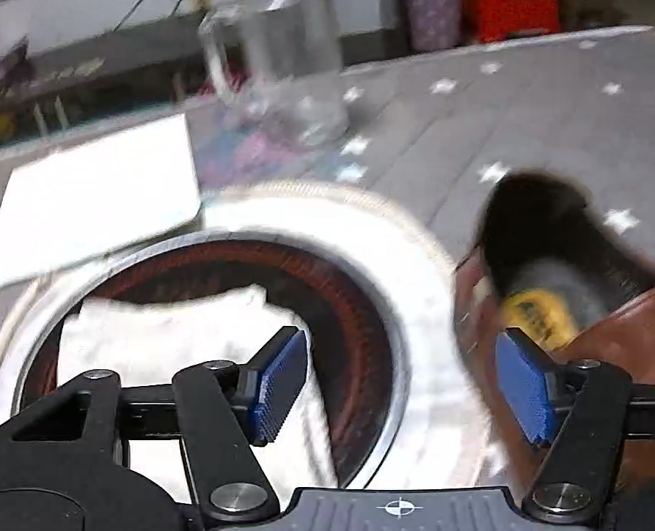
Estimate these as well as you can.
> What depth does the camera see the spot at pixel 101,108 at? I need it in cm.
about 187.5 centimeters
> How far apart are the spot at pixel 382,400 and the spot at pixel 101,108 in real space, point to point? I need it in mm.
about 1950 millimeters
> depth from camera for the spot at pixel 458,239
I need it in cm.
about 32.7 centimeters
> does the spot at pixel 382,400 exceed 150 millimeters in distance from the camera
yes
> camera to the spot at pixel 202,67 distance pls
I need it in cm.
about 180.3 centimeters
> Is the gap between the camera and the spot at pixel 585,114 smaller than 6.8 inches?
no
